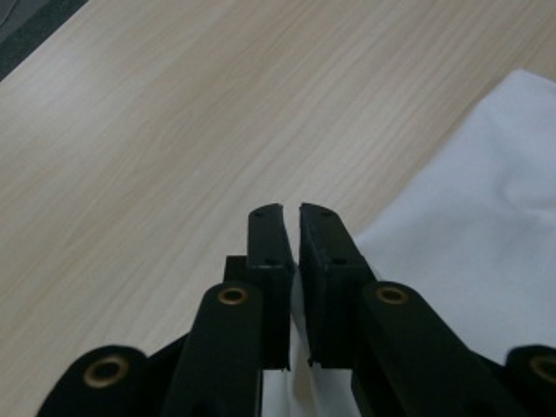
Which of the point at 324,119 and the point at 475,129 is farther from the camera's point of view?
the point at 324,119

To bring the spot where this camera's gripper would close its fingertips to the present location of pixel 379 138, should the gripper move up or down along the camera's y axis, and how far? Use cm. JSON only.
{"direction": "up", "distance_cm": 5.7}

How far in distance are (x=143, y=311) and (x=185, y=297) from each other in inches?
1.19

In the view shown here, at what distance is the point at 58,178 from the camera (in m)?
0.288

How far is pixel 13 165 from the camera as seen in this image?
0.297m

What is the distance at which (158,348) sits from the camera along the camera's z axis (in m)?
0.242

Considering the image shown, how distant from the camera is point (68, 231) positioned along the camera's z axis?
274 mm

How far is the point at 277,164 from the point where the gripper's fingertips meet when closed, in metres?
0.161

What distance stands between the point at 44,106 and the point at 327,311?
0.331 metres

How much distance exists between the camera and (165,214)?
0.269m

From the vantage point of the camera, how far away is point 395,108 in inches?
10.72

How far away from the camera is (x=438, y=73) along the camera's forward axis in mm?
276

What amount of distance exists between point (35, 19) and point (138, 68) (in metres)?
1.341

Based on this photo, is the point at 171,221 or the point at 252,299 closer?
the point at 252,299

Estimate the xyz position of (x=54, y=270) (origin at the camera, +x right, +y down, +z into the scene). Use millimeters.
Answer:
(-163, 45, 266)

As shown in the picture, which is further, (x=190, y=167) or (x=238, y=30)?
(x=238, y=30)

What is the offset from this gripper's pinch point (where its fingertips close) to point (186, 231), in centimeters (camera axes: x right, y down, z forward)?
(-6.9, 0.9, 14.9)

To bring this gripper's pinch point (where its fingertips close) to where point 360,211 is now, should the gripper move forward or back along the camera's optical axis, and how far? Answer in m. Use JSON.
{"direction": "forward", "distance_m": 0.139}

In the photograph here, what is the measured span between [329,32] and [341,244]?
10.24 inches

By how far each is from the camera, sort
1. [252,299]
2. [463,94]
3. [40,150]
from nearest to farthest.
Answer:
[252,299], [463,94], [40,150]

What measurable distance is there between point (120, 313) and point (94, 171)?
11.2 cm

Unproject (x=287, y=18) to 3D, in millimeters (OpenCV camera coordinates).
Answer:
(8, -155, 307)

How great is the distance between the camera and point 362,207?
0.832ft

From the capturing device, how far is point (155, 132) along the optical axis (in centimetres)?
29.0

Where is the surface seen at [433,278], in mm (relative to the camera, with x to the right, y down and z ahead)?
(87, 40, 216)

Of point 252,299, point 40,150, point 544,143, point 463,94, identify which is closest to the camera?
point 252,299

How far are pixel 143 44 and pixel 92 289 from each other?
20.7cm
